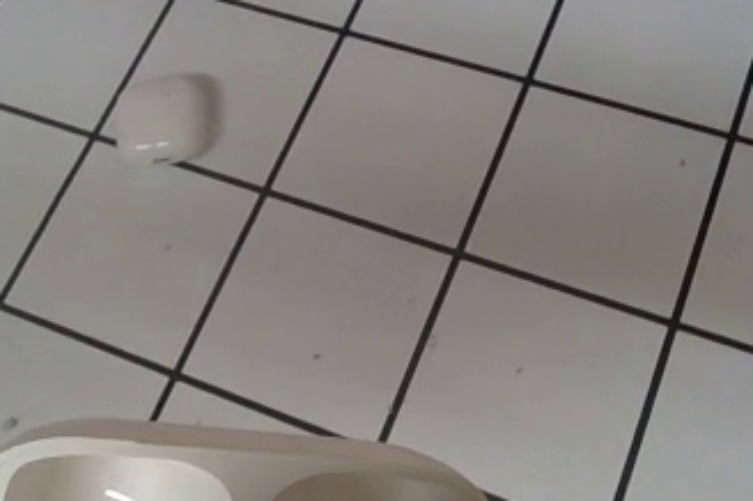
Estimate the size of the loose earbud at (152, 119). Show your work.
Real size ≈ 5.4 cm
Edges: (115, 119), (221, 119)
Size in the image = 221 - 115 = 106 px
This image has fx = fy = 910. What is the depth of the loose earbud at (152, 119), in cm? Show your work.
Depth = focal length × real size / size in the image = 910 × 5.4 / 106 = 46.4 cm
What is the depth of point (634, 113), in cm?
43.5
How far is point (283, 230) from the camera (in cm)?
43.6
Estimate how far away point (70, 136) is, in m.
0.471
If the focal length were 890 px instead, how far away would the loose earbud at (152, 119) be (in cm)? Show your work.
Depth = focal length × real size / size in the image = 890 × 5.4 / 106 = 45.3 cm
